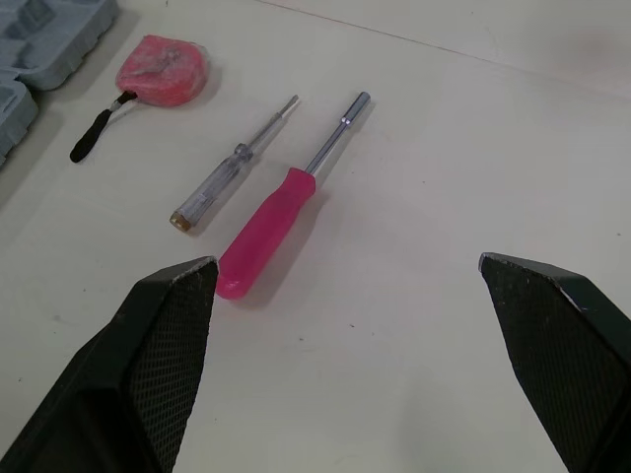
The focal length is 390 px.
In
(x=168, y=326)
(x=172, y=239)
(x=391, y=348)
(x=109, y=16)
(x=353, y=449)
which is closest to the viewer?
(x=168, y=326)

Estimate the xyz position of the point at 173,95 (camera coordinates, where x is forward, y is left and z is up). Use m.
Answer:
(0.278, 0.104, 0.103)

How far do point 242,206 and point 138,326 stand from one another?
0.18 m

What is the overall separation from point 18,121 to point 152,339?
0.29 meters

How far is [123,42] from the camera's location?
0.32 meters

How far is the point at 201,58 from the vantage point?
0.975ft

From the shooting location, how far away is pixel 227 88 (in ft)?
0.97

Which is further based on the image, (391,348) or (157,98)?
(157,98)

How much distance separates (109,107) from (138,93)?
23 millimetres

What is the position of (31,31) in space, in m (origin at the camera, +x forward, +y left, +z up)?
(0.315, 0.235, 0.170)

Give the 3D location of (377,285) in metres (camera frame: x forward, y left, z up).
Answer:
(0.215, -0.034, -0.027)

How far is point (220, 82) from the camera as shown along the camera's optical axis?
29.8 cm

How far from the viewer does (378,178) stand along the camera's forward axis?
0.830ft

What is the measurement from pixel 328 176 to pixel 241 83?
11.3cm

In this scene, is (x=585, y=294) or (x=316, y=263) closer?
(x=585, y=294)

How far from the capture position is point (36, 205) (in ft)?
0.79

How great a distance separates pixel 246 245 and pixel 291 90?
144 millimetres

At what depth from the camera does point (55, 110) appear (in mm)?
281

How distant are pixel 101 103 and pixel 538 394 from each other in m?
0.32

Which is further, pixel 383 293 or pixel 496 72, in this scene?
pixel 496 72

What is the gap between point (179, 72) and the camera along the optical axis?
0.940ft

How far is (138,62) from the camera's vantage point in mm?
285

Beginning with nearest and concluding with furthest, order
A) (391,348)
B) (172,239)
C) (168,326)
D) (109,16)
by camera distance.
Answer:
1. (168,326)
2. (391,348)
3. (172,239)
4. (109,16)
